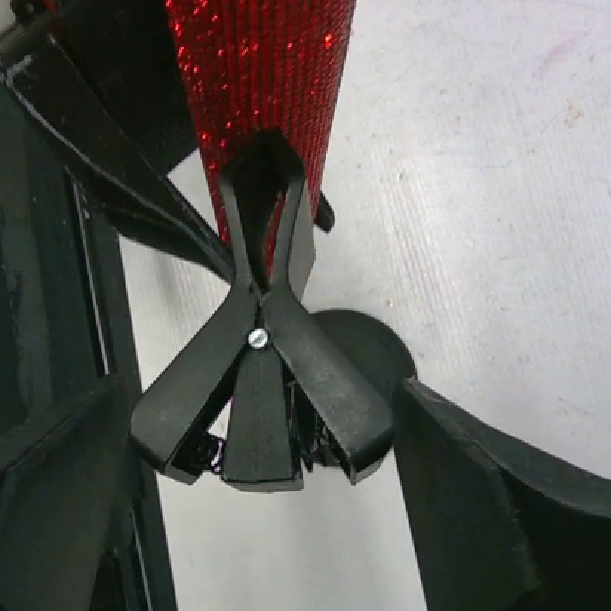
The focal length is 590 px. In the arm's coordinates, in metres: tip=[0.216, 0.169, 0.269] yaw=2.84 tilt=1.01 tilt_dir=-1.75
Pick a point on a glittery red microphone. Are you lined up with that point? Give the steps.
Glittery red microphone: at (261, 30)
Going straight down, the gripper lands at: (258, 391)
Gap right in the image ≈ 0.008 m
Gap up in the image ≈ 0.073 m
Image right, in the arm's axes = (cos(yaw), sin(yaw)) = (cos(2.84), sin(2.84)) = (-0.955, 0.297)
Image up, in the arm's axes = (-sin(yaw), cos(yaw)) = (-0.297, -0.955)
Move = gap right × image right + gap up × image up = 0.008 × (-0.955, 0.297) + 0.073 × (-0.297, -0.955) = (-0.029, -0.067) m
New position = tip + move = (0.216, 0.169) + (-0.029, -0.067) = (0.187, 0.102) m
Length of the move = √((-0.029)² + (-0.067)²) = 0.073 m
Lined up (within 0.02 m)? 0.073 ≥ 0.02, so no
